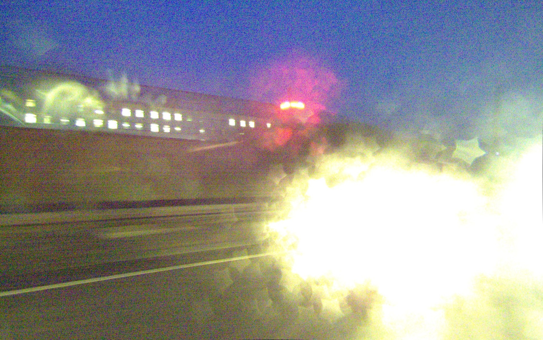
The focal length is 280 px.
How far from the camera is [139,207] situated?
608cm

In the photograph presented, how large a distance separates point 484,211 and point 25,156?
311 inches

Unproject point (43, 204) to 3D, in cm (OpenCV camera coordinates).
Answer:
(-437, 59, 529)

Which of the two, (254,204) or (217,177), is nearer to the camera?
(254,204)

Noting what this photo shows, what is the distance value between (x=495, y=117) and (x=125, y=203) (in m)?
26.4

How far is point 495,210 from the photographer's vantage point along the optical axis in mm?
4393

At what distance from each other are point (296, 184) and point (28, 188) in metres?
6.05

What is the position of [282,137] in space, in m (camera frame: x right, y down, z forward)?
(0.27, -0.95, 7.92)

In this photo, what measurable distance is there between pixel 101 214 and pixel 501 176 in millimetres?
6940

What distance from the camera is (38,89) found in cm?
6475

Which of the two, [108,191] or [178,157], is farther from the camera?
[178,157]

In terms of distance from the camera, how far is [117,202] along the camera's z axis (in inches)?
232

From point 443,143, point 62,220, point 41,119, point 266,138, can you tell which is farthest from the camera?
point 41,119

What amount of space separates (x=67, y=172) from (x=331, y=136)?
6.91m

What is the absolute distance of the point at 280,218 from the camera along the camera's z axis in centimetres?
792

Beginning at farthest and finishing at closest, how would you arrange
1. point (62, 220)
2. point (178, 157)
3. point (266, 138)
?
point (266, 138) > point (178, 157) > point (62, 220)

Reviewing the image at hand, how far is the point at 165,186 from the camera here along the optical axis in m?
6.40

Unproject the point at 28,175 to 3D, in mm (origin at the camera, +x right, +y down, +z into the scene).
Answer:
(-4550, 56, 5172)

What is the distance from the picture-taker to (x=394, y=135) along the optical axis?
10532 mm

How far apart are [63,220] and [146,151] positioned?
6.76 feet

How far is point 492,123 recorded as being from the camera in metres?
21.9

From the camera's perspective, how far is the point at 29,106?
64.1m

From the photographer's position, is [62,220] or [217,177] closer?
[62,220]
